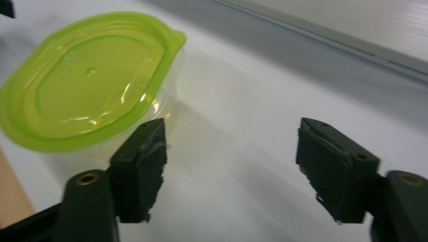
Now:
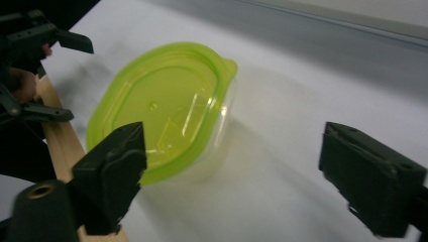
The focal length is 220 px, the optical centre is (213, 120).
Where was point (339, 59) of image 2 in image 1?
[279, 53]
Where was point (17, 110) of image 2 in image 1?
out of view
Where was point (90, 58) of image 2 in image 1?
[12, 28]
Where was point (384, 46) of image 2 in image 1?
[314, 46]
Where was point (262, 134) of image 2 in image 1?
[207, 115]
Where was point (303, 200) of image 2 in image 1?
[242, 175]
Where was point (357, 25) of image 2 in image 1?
[295, 26]
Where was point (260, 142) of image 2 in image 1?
[205, 123]
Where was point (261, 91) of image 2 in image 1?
[209, 75]
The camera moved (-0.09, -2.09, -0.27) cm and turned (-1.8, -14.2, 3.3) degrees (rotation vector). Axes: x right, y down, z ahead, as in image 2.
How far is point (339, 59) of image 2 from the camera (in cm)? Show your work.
Same point in image 1: (279, 53)
Lens distortion: small
With the camera's turn undone = (279, 53) rotated by (1.8, 14.2, -3.3) degrees = (341, 31)
Disparity in y = 31 - 59 = -28 px
Pixels from centre = 31 - 120 = -89 px
Depth = (focal length * move down - pixels from centre * move ahead) / disparity = (220 * (-2.09) - (-89) * (-0.27)) / (-28) = (-459.8 - 24.03) / (-28) = -483.83 / (-28) = 17.3 cm
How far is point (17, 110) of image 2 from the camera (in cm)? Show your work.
Same point in image 1: out of view, so can't triangulate
Depth: about 21.4 cm
